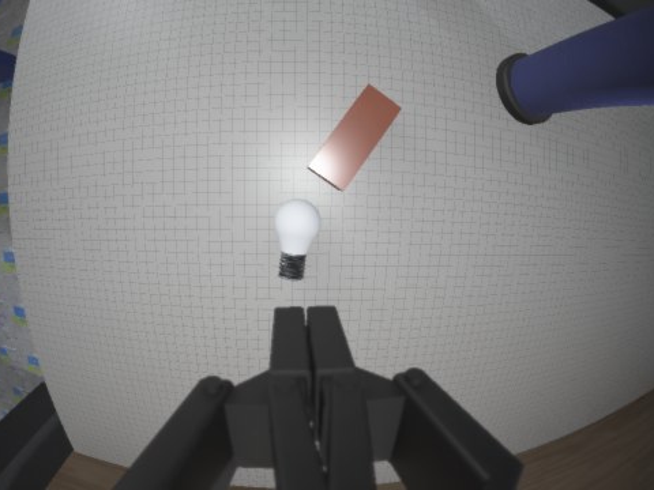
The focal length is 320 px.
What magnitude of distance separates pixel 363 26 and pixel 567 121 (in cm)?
30.3

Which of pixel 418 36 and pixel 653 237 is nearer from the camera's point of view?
pixel 418 36

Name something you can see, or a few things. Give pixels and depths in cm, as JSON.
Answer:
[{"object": "bulb", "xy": [296, 236], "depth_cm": 28.4}, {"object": "block", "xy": [354, 138], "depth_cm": 27.7}]

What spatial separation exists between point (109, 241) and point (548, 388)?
0.685 m

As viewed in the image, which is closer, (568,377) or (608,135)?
(608,135)

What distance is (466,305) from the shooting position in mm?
365

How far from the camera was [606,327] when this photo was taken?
1.363 feet

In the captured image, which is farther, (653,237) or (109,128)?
(653,237)

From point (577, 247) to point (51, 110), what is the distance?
729 mm

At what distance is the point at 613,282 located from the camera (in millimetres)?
397

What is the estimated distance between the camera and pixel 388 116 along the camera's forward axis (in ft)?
0.906

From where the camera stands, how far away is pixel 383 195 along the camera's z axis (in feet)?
1.077

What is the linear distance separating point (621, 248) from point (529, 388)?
28.4cm

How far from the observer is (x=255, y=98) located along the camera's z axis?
0.295 metres

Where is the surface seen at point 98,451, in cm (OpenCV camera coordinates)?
(-37.5, 35.7, 36.4)

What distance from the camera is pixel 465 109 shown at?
31.9cm

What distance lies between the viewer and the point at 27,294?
0.993 ft

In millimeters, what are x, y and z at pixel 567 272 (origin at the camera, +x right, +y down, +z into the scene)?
(353, 40, 377)
